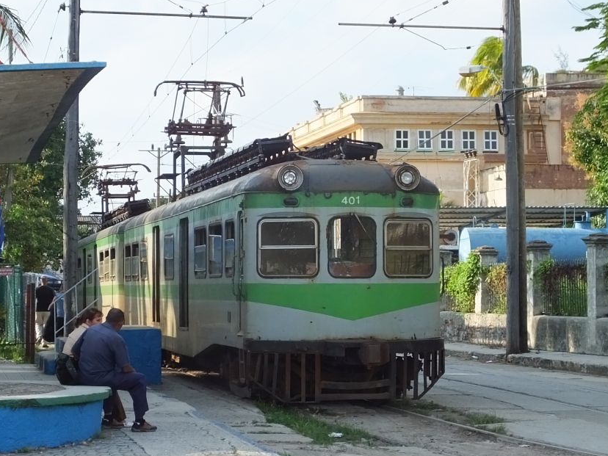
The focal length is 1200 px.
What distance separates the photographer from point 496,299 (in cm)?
3062

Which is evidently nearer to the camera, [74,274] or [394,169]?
[394,169]

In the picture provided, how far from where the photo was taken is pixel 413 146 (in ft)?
203

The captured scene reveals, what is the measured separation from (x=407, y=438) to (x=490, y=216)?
97.8 ft

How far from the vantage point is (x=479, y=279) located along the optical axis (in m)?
31.5

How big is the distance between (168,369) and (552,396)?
881cm

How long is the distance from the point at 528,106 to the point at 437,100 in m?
5.02

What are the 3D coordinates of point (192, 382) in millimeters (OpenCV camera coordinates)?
(-1855, 2554, 19906)

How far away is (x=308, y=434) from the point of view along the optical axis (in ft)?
41.3

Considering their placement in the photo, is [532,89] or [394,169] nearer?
[394,169]

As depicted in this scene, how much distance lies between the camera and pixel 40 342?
2678 cm

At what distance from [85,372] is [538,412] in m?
5.83

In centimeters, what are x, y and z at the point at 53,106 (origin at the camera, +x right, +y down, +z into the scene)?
(-314, -152, 1508)

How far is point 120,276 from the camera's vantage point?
80.2ft

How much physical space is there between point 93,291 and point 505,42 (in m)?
11.5

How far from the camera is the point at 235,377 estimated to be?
16.4m

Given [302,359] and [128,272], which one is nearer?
[302,359]

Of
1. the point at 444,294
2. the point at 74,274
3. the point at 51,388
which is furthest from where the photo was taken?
the point at 444,294

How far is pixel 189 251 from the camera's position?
1797 cm

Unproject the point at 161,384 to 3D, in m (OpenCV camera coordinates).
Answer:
(-2.20, 2.42, 18.61)

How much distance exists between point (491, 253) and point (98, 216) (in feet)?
44.1

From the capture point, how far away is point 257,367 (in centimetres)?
1486

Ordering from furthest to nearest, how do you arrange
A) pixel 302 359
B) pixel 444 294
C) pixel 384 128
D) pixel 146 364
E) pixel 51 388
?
pixel 384 128 → pixel 444 294 → pixel 146 364 → pixel 302 359 → pixel 51 388
